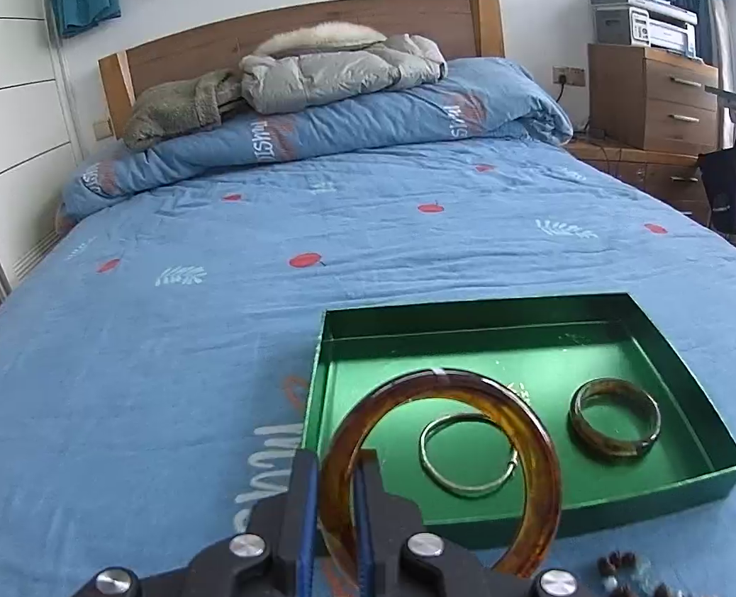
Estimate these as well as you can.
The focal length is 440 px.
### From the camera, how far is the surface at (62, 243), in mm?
889 mm

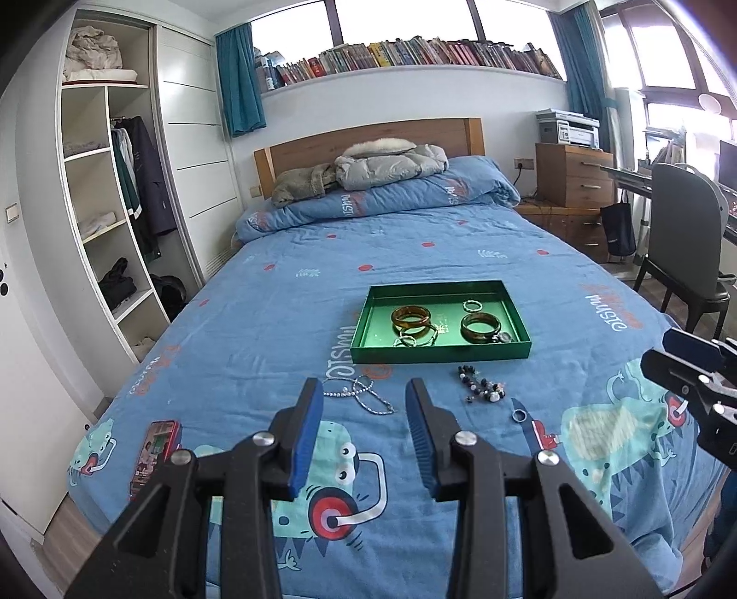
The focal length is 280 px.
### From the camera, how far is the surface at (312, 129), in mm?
1600 mm

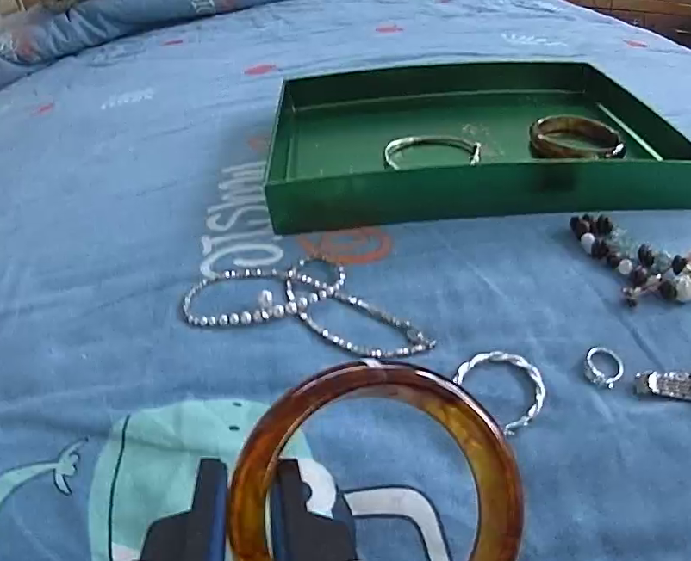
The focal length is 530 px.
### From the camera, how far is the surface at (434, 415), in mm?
130 mm

